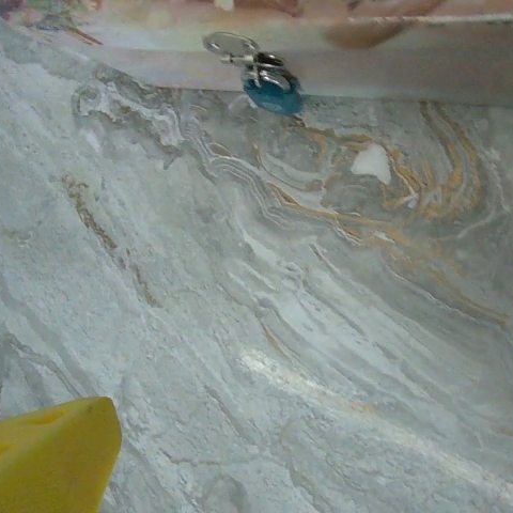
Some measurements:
Q1. Say whether the padlock at (271, 93) is less than 12in from the pincer tips. Return a boolean.
A1. true

Q2. How far do you have to raise or lower the gripper, in its own frame, to point straight at the pink box at (424, 59) (inches)? A rough figure will do.
A2. up by 3in

Q3. is the pink box at (424, 59) left of the jaws
Return a boolean.
A3. false

Q4. The pink box at (424, 59): still ahead of the fingertips after they advance 8in in the direction they face? Return a boolean.
A4. false

